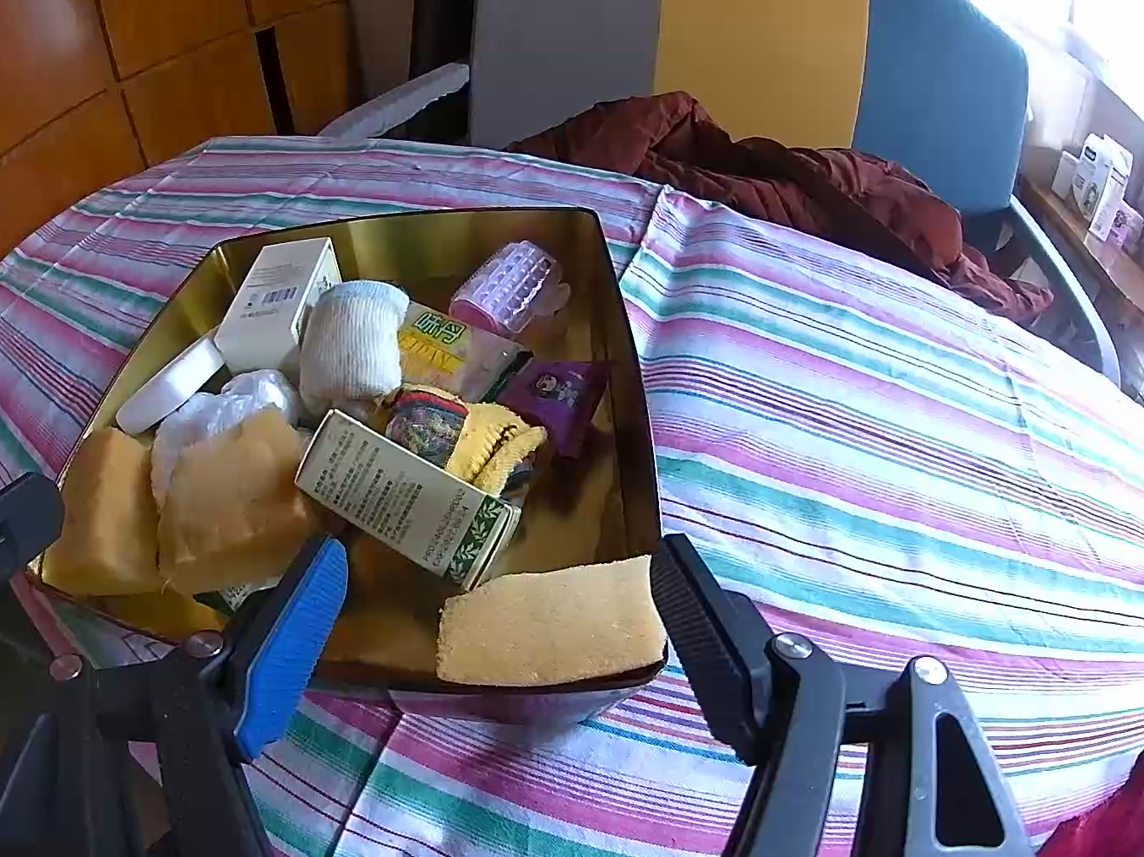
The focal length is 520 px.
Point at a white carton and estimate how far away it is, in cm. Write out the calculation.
Position in the image: (416, 508)
Opposite edges: (381, 540), (426, 461)
Span in the image = √((426 - 381)² + (540 - 461)²) = 91 px
Actual span ≈ 3.0 cm
Distance from the camera = focal length · actual span / span in the image = 520 · 3.0 / 91 = 17.1 cm
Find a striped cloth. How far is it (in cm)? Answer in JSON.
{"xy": [877, 458], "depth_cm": 23.9}
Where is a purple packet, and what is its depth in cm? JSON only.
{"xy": [558, 398], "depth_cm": 23.1}
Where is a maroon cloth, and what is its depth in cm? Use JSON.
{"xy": [844, 196], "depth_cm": 43.0}
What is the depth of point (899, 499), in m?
0.221
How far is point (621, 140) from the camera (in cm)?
52.9
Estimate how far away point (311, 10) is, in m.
0.994
